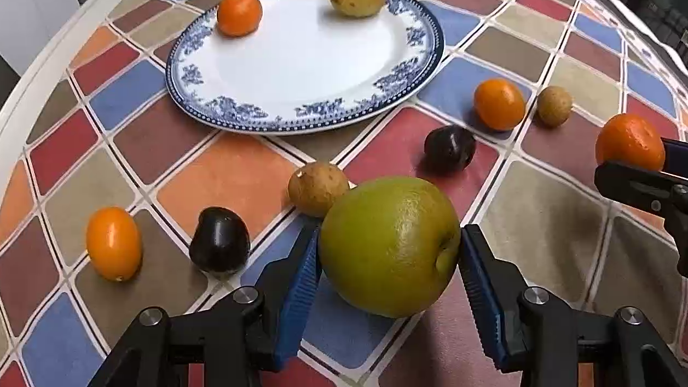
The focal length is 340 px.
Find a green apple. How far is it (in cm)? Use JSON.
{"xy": [389, 240], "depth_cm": 8.6}
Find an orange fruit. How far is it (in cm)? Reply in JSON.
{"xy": [113, 232], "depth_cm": 11.2}
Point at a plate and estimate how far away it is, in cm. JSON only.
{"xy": [313, 69], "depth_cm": 22.5}
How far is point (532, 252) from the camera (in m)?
0.152
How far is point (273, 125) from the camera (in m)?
0.176
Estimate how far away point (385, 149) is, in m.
0.188
